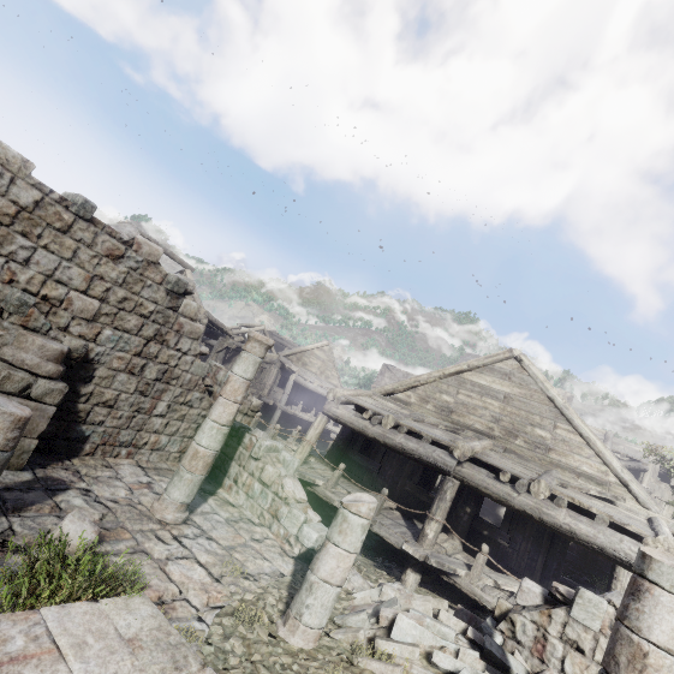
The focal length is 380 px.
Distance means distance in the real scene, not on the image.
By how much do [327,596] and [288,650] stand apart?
782 millimetres

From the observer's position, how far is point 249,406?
11.4 metres

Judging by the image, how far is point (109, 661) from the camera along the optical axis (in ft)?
11.2

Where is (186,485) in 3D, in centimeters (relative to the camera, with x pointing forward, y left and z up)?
(733, 288, -288)

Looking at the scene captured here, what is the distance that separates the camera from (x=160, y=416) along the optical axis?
9517 millimetres

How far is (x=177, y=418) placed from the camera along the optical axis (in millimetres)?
9947

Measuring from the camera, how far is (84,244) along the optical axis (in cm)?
727

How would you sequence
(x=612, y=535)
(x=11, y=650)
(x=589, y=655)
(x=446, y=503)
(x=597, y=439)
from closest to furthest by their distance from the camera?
(x=11, y=650)
(x=589, y=655)
(x=612, y=535)
(x=446, y=503)
(x=597, y=439)

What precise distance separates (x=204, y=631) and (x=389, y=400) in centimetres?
979

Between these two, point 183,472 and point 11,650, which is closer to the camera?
point 11,650

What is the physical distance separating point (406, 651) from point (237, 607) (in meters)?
2.53

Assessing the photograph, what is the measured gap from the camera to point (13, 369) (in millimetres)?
6162

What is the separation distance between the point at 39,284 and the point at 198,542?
217 inches

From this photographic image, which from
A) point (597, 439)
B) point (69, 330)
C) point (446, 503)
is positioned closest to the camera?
point (69, 330)

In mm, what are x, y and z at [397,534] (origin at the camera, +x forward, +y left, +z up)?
(9557, -1500, -4938)

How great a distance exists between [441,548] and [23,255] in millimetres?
10907

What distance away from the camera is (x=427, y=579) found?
33.3 ft

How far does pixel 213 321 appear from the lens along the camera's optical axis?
23.5 metres

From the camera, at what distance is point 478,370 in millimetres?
12909

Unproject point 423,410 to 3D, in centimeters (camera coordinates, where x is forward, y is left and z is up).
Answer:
(1345, -303, -259)

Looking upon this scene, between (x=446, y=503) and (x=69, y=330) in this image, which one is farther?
(x=446, y=503)

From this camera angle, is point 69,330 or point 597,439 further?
point 597,439

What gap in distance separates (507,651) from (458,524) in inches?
181
